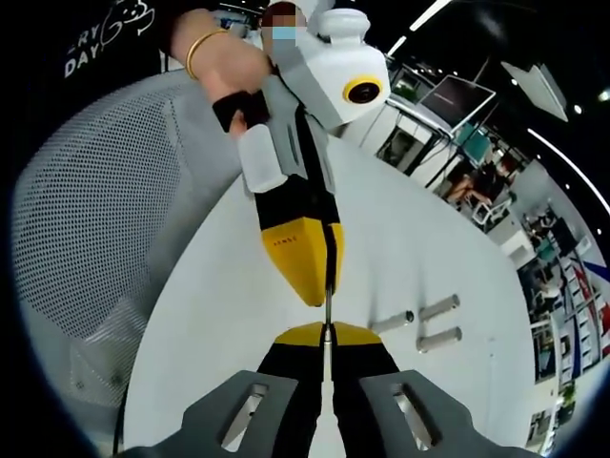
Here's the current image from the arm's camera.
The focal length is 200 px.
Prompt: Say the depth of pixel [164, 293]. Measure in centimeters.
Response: Roughly 14.9 centimeters.

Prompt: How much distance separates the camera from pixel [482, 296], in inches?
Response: Roughly 14.2 inches.

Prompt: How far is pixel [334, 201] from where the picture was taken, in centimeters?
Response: Roughly 14.1 centimeters.

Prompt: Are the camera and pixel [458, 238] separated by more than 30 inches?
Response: No.

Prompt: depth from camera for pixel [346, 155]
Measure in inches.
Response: Roughly 17.8 inches.

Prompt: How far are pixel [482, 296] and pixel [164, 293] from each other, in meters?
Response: Roughly 0.605 meters.

